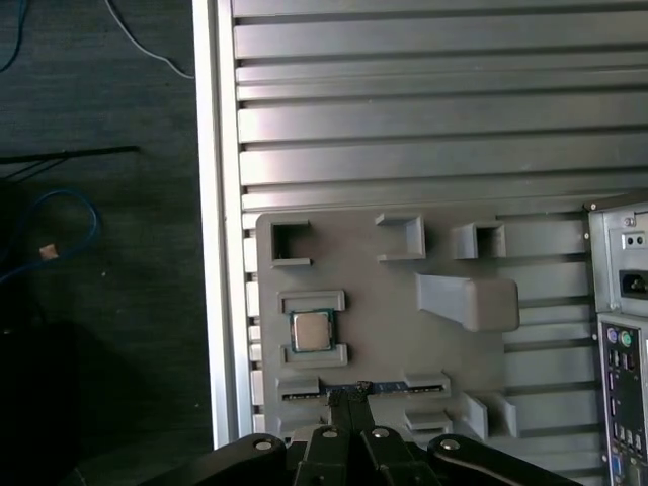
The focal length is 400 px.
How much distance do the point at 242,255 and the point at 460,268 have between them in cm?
19.8

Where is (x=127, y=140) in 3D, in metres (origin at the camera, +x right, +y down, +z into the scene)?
(-0.600, -0.333, 1.222)

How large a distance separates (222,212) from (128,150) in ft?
3.35

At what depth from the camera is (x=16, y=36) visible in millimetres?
1236

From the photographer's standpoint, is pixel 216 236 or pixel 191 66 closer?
pixel 216 236

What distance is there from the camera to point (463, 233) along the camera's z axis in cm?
34.2

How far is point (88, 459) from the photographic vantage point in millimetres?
1172

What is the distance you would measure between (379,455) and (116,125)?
1366mm

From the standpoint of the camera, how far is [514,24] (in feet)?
1.25

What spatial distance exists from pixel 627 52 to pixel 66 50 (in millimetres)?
1451

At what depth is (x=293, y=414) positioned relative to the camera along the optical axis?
35.5cm

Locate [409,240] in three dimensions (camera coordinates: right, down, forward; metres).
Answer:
(0.077, -0.007, 0.355)

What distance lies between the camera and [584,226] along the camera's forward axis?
374 millimetres

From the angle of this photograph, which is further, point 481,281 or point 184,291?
point 184,291

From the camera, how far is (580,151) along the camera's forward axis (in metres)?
0.38

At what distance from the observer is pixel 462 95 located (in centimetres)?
37.7

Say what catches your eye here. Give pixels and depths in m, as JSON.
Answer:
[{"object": "cpu", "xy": [311, 330], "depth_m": 0.345}]

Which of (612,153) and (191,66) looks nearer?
(612,153)
